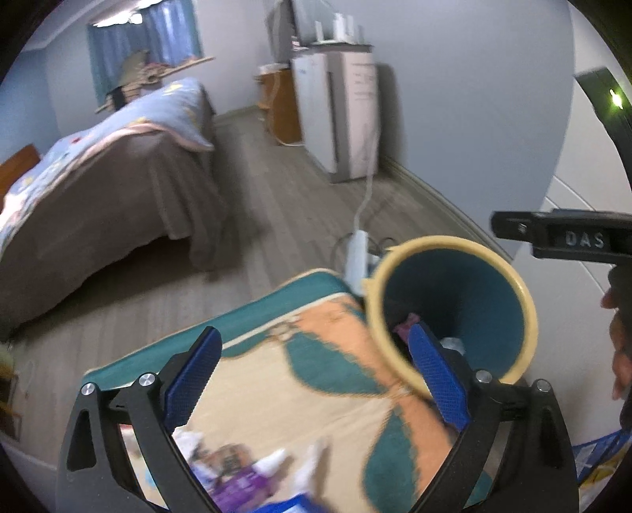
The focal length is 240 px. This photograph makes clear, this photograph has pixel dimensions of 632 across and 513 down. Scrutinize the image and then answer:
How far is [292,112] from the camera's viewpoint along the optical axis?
1.282m

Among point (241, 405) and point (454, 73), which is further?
point (454, 73)

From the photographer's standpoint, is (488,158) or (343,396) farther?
(488,158)

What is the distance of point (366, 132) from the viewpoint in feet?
2.891

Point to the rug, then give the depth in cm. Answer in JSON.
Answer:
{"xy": [276, 379], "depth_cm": 26.8}

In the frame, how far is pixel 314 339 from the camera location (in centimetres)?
29.5

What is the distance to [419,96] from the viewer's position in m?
0.644

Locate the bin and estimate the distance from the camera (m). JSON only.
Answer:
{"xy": [474, 299], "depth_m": 0.374}

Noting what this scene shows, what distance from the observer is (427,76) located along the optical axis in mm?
560

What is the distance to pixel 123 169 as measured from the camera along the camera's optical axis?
48.1 cm

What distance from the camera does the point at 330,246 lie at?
2.460 feet

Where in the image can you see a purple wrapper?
(241, 481)

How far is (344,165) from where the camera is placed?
0.967 meters

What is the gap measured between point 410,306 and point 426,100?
679mm

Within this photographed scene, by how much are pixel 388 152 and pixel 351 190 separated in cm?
26.1

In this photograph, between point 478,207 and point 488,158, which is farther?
point 478,207

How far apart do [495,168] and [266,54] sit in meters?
2.953

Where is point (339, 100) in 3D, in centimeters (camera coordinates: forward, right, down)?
(75.7, 8.4, -59.4)

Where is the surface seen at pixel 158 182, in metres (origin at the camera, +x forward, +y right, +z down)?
(0.522, -0.419, -0.208)

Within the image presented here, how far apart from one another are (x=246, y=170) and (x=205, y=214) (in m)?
0.611
